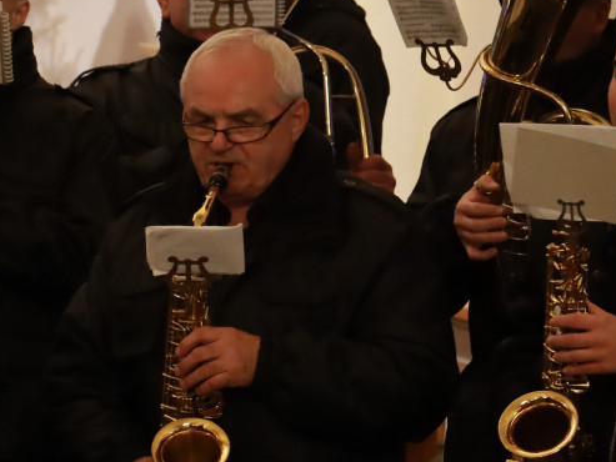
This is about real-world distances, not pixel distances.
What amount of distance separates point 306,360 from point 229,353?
0.44ft

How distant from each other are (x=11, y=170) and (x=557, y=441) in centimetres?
184

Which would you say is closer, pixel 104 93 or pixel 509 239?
pixel 509 239

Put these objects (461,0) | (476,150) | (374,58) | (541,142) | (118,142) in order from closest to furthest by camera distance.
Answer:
(541,142), (476,150), (118,142), (374,58), (461,0)

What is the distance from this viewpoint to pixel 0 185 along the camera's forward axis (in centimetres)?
626

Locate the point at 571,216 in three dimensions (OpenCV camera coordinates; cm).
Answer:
(42, -2, 463)

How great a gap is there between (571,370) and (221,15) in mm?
1927

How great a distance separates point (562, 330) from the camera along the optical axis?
4.71 m

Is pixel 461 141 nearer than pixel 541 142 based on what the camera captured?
No

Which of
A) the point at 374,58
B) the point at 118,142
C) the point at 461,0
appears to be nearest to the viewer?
the point at 118,142

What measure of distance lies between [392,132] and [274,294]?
9.64 meters

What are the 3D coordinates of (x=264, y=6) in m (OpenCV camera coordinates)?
(-0.10, -0.50, 6.39)

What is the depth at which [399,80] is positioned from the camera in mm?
14603

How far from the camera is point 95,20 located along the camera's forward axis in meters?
19.3

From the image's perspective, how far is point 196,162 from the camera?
5162 millimetres

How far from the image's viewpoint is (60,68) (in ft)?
63.6

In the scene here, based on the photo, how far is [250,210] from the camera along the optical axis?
5.10 m

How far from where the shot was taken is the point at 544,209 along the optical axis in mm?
4692

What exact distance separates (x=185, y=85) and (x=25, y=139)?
1.24 m

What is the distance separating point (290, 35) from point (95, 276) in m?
1.98

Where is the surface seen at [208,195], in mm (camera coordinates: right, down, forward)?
(-179, -64, 5139)

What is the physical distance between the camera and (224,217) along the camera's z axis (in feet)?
17.2

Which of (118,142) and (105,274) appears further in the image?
(118,142)
